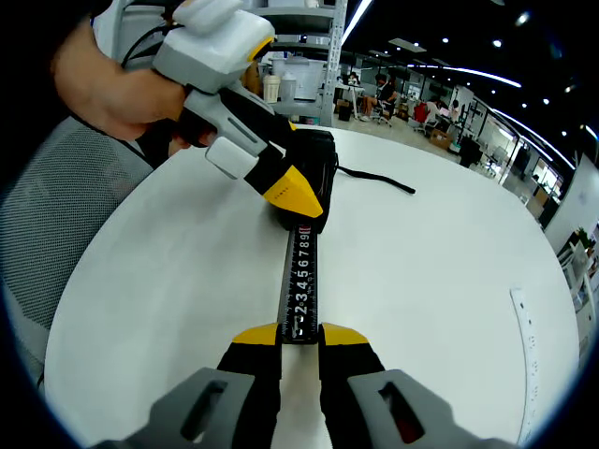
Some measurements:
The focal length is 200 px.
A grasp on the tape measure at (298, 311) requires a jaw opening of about 2.5 centimetres.
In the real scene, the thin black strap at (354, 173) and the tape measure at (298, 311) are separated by 22.4 centimetres, point to point.
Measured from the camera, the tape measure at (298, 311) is 12.2 centimetres away.
